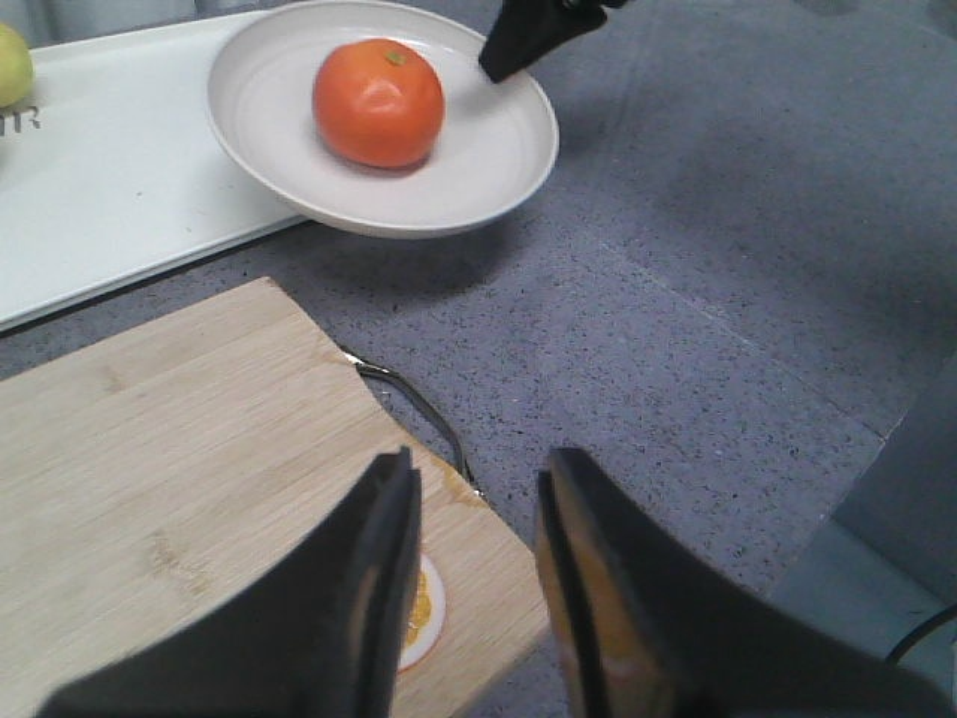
3D dist the glossy orange at <377, 90> to the white rectangular tray at <121, 190>: 19 cm
the glossy orange at <377, 90> grasp width: 7 cm
depth order the glossy orange at <377, 90> vs the off-white plate - farther: The off-white plate
depth at the white rectangular tray: 46 cm
